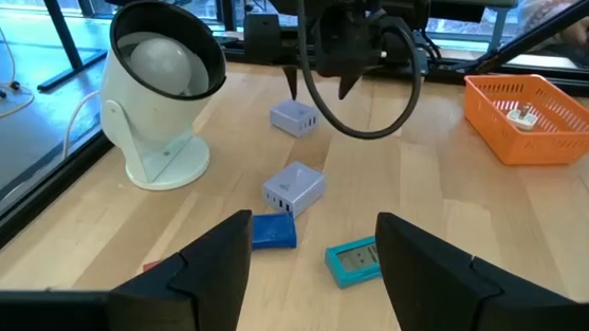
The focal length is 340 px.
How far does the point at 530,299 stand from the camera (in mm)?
58

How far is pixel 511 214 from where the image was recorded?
37.4 cm

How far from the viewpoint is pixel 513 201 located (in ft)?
1.281

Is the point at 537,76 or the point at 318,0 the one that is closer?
the point at 318,0

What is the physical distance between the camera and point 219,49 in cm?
35.4

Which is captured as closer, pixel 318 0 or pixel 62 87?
pixel 318 0

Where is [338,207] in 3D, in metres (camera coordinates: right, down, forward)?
(0.048, 0.047, 0.379)

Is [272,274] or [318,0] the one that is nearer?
[318,0]

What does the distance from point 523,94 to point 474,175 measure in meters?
0.197

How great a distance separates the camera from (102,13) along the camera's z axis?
338.7 centimetres

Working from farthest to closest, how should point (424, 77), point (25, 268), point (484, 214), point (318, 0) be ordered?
point (424, 77)
point (484, 214)
point (25, 268)
point (318, 0)

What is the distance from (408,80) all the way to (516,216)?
0.328m

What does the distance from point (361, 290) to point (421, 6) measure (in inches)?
18.23

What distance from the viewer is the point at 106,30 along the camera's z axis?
331.3cm

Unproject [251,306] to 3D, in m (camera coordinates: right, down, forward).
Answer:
(-0.037, 0.119, 0.288)

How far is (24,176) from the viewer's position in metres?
1.687

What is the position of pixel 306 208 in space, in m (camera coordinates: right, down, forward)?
(0.012, 0.047, 0.375)

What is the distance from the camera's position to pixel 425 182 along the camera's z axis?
1.353ft

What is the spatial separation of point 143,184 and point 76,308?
39.6cm

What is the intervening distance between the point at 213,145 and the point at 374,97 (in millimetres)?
280

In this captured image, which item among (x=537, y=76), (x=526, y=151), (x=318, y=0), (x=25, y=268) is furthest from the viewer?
(x=537, y=76)

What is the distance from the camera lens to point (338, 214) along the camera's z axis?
0.372 m

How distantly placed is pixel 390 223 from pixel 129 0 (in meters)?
2.752
